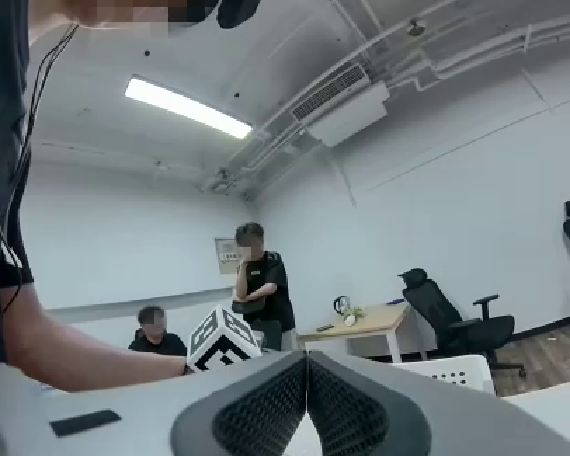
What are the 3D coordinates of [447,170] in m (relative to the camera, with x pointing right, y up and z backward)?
(1.736, 0.665, -1.916)

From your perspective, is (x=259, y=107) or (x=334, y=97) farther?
(x=259, y=107)

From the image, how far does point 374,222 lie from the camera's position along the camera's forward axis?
8.089ft

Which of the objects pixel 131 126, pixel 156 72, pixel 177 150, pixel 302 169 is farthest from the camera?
pixel 302 169

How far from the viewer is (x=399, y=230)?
2248 millimetres

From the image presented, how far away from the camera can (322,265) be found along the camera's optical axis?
291.0 cm

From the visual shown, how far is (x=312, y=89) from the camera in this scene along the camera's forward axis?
214.2 cm

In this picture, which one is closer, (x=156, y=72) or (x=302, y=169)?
(x=156, y=72)

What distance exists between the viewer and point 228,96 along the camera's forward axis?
2.278 meters

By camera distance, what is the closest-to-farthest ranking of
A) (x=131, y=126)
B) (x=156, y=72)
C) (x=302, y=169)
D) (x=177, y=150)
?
1. (x=156, y=72)
2. (x=131, y=126)
3. (x=177, y=150)
4. (x=302, y=169)

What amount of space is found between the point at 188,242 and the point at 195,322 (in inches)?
42.48

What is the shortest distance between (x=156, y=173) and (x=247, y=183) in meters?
1.549

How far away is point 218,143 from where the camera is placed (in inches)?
114.44

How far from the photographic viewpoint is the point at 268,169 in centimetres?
370.3

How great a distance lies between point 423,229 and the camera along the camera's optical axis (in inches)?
81.42

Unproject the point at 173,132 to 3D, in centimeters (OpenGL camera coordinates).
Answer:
(-140.9, 121.1, -247.5)

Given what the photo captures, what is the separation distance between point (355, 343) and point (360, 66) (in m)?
3.176

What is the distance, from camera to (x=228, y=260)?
3204mm

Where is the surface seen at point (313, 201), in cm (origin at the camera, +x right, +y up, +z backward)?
(41.5, 39.3, -309.0)

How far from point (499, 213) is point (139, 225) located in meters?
4.052

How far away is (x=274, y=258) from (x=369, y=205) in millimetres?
1473

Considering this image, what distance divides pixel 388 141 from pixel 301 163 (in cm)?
135.6

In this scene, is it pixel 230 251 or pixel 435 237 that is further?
pixel 230 251
